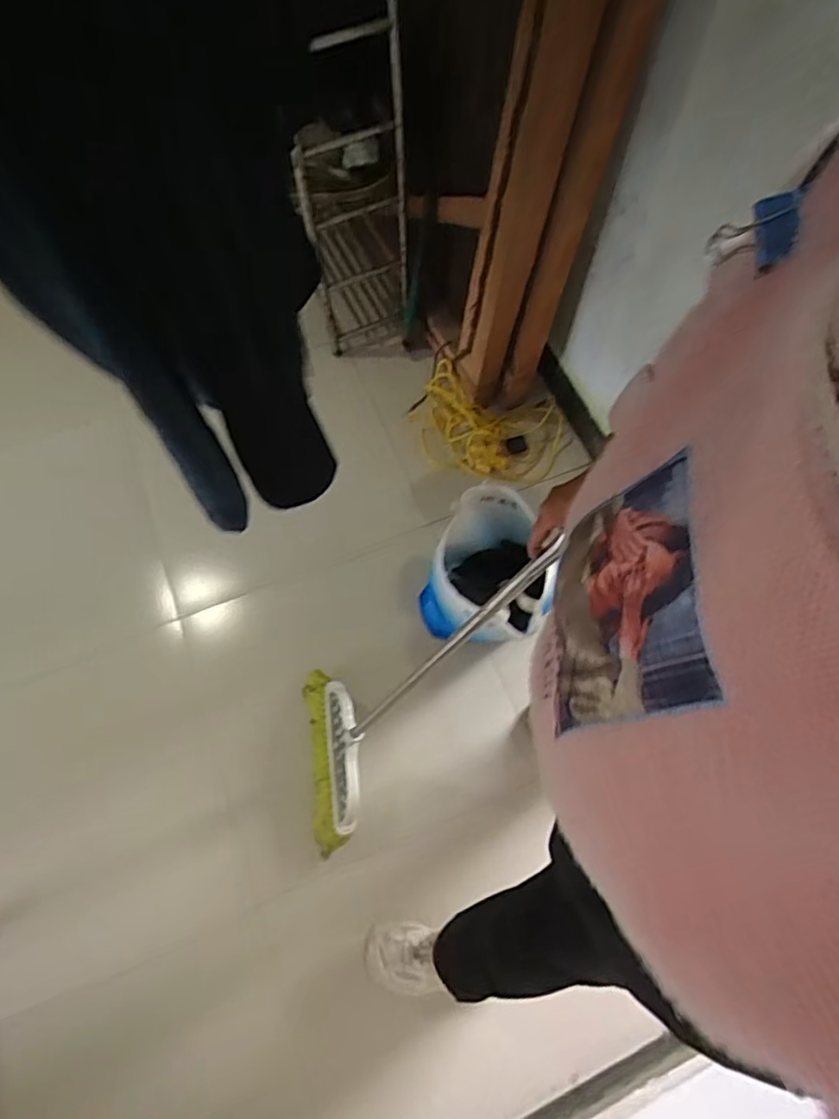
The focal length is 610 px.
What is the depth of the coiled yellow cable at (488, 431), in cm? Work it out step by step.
Opposite edges: (419, 400), (557, 457)
Physical span ≈ 34.8 cm
Span in the image = √((557 - 419)² + (457 - 400)²) = 149 px
Depth = focal length × physical span / span in the image = 610 × 34.8 / 149 = 142.5 cm
